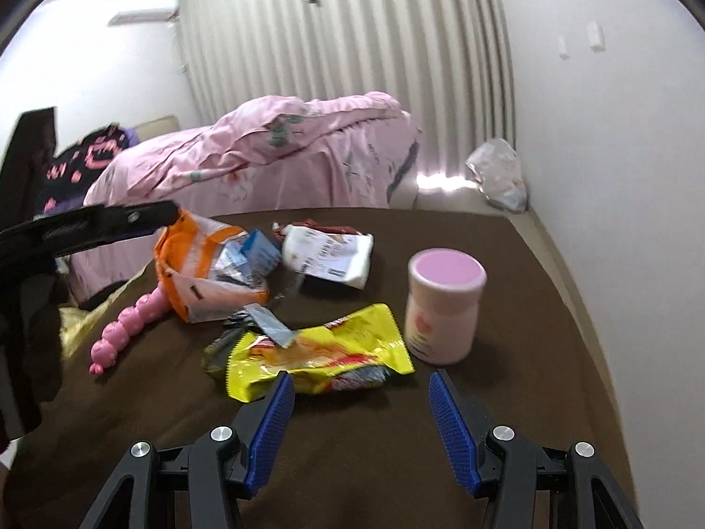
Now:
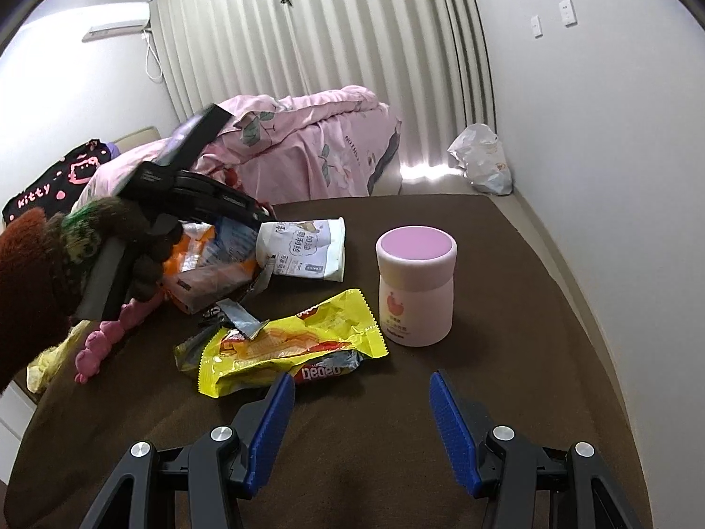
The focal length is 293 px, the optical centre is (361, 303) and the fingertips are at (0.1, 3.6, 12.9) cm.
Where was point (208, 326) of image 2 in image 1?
[234, 329]
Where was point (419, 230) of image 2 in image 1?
[451, 256]
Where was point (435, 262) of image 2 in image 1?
[464, 288]
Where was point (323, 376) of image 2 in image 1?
[352, 388]
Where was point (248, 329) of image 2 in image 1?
[278, 336]
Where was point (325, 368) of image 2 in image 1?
[355, 381]
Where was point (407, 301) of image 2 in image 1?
[433, 321]
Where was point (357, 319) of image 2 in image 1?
[384, 334]
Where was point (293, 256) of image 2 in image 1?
[318, 259]
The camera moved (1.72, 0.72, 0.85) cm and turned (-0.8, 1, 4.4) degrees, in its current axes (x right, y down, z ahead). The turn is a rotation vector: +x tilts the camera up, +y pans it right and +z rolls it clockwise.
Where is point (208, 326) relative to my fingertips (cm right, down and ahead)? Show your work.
Match in image 1: (234, 329)
Lens distortion: too large to triangulate
Depth by eye ≈ 21.4 cm
Right of the camera ≈ -12.5 cm
Down from the camera ≈ 1.9 cm
Offset = (right, down, depth) - fingertips = (-12.5, 1.9, 21.4) - (0.1, 3.6, 12.9) = (-12.6, -1.7, 8.5) cm
Between the fingers? no
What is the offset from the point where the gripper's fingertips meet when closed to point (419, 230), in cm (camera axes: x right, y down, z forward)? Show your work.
Match in image 1: (451, 256)
Lens distortion: small
With the camera's turn undone = (451, 256) rotated by (0.8, -1, -4.4) degrees = (442, 245)
Parallax in x = 442 - 419 = 23 px
Pixels from centre = 442 - 361 = 81 px
Depth = (focal length × move right - pixels from centre × move ahead) / parallax = (293 × 1.72 - 81 × 0.85) / 23 = (503.96 - 68.85) / 23 = 435.11 / 23 = 18.9 cm
Right of the camera ≈ 3.9 cm
Down from the camera ≈ -4.9 cm
Offset = (right, down, depth) - fingertips = (3.9, -4.9, 18.9) - (0.1, 3.6, 12.9) = (3.8, -8.5, 6.0) cm
Between the fingers? no
